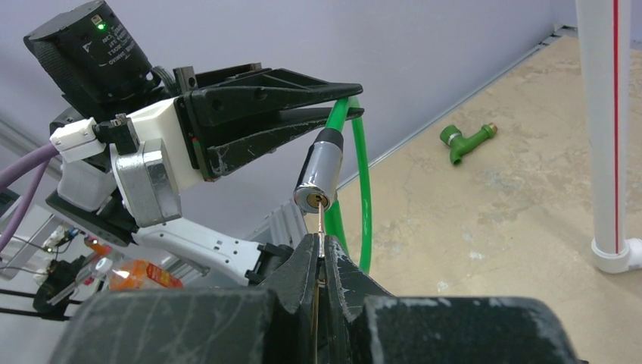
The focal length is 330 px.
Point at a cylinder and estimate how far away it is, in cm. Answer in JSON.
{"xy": [315, 189], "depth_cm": 17.0}
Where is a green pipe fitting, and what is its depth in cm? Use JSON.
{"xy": [462, 144], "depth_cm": 62.6}
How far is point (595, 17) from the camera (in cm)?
19.4
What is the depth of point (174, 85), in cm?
23.7
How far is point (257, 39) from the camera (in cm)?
62.8
